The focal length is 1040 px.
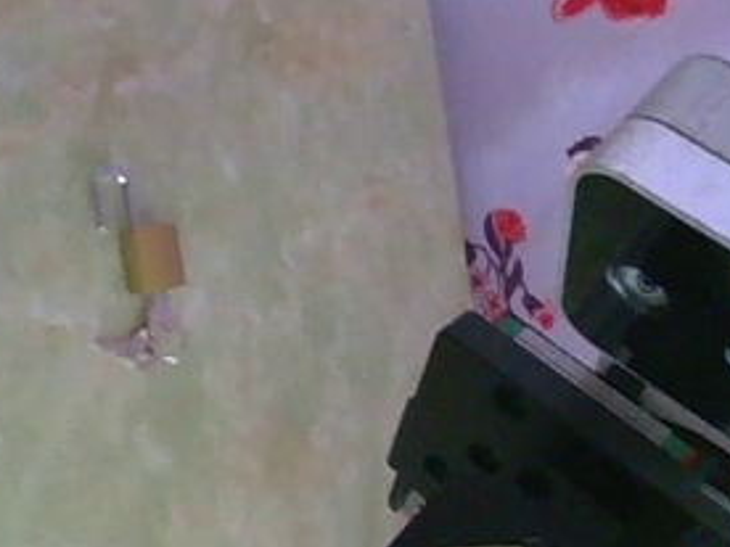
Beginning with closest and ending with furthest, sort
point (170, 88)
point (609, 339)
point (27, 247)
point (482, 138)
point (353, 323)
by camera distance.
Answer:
point (609, 339)
point (27, 247)
point (170, 88)
point (353, 323)
point (482, 138)

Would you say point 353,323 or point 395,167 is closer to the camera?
point 353,323

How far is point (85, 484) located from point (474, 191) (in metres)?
0.52

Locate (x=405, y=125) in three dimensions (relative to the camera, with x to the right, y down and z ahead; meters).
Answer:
(0.028, -0.096, 0.683)

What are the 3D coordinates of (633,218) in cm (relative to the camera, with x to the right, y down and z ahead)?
(3.1, -0.6, 11.8)

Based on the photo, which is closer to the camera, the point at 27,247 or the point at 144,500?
the point at 27,247

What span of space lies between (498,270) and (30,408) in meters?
0.53

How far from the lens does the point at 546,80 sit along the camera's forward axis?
30.97 inches

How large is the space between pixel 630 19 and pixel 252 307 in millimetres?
431

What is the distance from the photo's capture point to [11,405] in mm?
323

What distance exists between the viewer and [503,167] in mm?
806

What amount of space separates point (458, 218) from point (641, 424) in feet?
1.98

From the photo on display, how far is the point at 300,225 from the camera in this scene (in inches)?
20.51

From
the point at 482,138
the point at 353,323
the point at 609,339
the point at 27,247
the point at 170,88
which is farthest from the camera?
the point at 482,138

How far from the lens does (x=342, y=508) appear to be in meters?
0.53

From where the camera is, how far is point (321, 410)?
51.8 cm

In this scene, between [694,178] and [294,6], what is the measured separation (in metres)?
0.46

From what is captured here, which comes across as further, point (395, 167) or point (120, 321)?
point (395, 167)

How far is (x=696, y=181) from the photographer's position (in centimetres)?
11.3

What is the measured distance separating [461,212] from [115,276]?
474mm

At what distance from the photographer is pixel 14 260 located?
1.093 feet

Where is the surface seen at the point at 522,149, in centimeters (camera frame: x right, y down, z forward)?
(12.2, -9.5, 80.0)

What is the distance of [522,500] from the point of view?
0.15 metres
